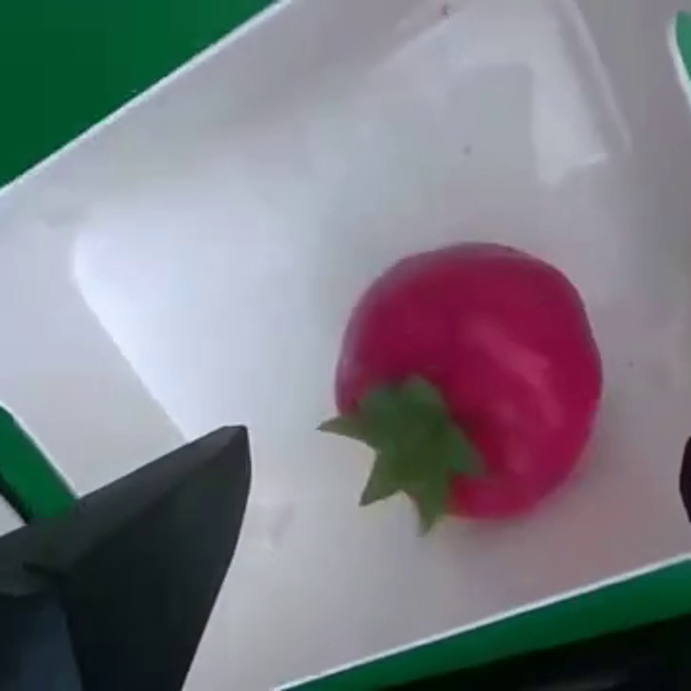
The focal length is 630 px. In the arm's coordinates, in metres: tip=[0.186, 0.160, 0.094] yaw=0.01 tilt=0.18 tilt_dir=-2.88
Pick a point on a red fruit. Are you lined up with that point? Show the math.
Red fruit: at (471, 357)
Where the gripper would land: (488, 364)
Error right in the picture ≈ -0.004 m
Error up in the picture ≈ 0.001 m
Picture right, in the arm's axes = (cos(yaw), sin(yaw)) = (cos(0.01), sin(0.01)) = (1.000, 0.010)
Picture up, in the arm's axes = (-sin(yaw), cos(yaw)) = (-0.010, 1.000)
Move = error right × picture right + error up × picture up = -0.004 × (1.000, 0.010) + 0.001 × (-0.010, 1.000) = (-0.004, 0.001) m
Goal = tip + move = (0.186, 0.160) + (-0.004, 0.001) = (0.182, 0.161) m
Distance to move = √((-0.004)² + 0.001²) = 0.004 m
Lined up (within 0.02 m)? 0.004 < 0.02, so yes
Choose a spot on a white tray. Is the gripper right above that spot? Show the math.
White tray: at (119, 300)
Where the gripper would land: (488, 364)
Error right in the picture ≈ -0.129 m
Error up in the picture ≈ -0.009 m (measured parallel to the ground, though from here the point appears above the landing spot)
Picture right, in the arm's axes = (cos(yaw), sin(yaw)) = (cos(0.01), sin(0.01)) = (1.000, 0.010)
Picture up, in the arm's axes = (-sin(yaw), cos(yaw)) = (-0.010, 1.000)
Move = error right × picture right + error up × picture up = -0.129 × (1.000, 0.010) + (-0.009) × (-0.010, 1.000) = (-0.129, -0.010) m
Goal = tip + move = (0.186, 0.160) + (-0.129, -0.010) = (0.057, 0.150) m
Distance to move = √((-0.129)² + (-0.010)²) = 0.129 m
Lined up (within 0.02 m)? 0.129 ≥ 0.02, so no
